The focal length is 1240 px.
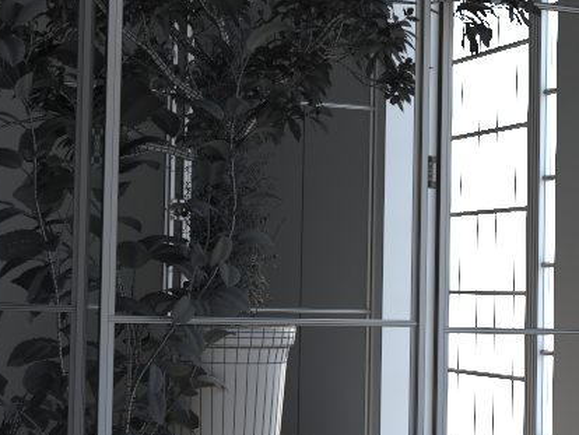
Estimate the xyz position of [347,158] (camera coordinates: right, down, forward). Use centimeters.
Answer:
(33, -34, 723)

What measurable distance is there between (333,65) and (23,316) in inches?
138

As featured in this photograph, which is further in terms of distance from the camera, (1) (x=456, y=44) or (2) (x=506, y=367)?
(1) (x=456, y=44)

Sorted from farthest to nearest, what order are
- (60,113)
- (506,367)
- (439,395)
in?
(506,367), (60,113), (439,395)

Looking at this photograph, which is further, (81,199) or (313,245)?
(313,245)

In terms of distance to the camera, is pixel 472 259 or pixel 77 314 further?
pixel 472 259

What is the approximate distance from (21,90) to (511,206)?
131 inches

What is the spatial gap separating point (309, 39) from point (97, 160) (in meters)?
1.09

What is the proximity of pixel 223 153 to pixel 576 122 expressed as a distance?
1.89m

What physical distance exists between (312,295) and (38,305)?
393 cm

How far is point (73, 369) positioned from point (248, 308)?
22.6 inches

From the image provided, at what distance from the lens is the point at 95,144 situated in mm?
3731

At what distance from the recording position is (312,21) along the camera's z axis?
14.5 feet

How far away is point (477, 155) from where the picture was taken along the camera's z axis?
6.71 m

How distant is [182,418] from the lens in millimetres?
4556

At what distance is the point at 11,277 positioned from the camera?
944 cm

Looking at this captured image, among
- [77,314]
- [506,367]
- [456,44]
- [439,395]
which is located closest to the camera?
[77,314]

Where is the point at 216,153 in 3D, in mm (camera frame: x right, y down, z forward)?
(-224, -196, 3775)

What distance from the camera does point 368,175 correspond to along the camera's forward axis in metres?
6.91

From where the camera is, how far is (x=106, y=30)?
3.76m

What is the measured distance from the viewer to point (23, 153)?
365cm

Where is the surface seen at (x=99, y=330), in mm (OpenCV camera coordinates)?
(-569, 341, 3691)

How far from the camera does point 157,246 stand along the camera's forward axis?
4.67m
